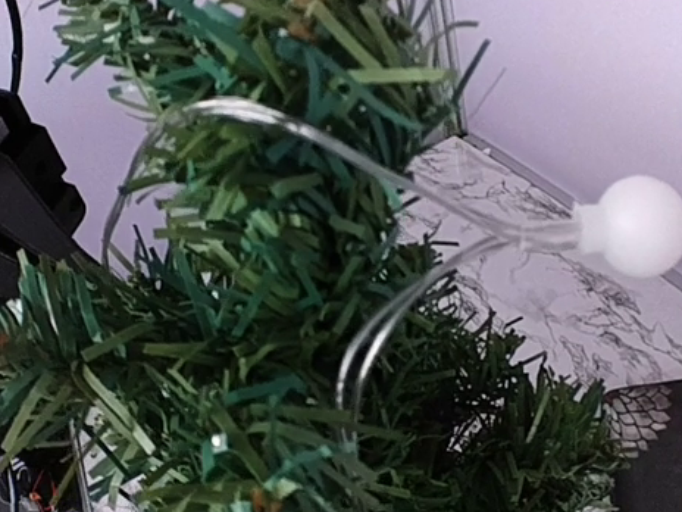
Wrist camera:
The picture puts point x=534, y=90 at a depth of 63.4 cm.
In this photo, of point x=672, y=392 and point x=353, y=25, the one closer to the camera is point x=353, y=25.
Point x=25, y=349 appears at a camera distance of 7.1 cm.
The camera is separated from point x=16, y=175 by 13.3 cm.
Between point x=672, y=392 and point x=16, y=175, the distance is 51.6 cm.
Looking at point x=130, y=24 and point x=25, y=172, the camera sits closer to point x=130, y=24.
